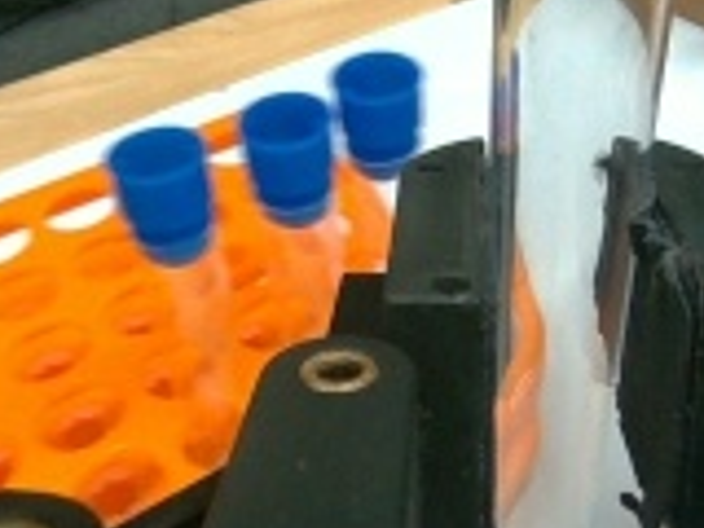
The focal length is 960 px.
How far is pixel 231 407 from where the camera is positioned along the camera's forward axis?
202 mm

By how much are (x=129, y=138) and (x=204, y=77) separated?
0.937ft

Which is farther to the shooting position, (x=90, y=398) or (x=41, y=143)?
(x=41, y=143)

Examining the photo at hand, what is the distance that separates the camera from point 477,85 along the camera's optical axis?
1.223 feet

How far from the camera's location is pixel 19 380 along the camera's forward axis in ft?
0.717

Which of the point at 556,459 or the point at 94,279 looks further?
the point at 94,279

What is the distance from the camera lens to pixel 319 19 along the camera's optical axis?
18.37 inches

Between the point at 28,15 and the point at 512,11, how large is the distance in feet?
6.196

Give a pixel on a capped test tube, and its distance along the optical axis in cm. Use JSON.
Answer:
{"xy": [574, 209], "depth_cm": 7.2}

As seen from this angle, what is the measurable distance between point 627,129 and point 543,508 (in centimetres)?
4.7

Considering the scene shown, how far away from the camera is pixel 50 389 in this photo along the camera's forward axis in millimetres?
215

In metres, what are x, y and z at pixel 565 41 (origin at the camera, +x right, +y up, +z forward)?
(0.014, 0.015, 0.063)

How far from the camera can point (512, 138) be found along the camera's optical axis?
7.0 cm

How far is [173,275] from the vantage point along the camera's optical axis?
167 mm

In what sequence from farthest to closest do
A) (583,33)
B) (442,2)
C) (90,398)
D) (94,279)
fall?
(442,2)
(94,279)
(90,398)
(583,33)

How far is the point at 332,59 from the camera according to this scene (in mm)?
397

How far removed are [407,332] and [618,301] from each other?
0.019 metres

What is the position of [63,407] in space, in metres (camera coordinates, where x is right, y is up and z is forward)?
(-0.060, -0.030, 0.212)
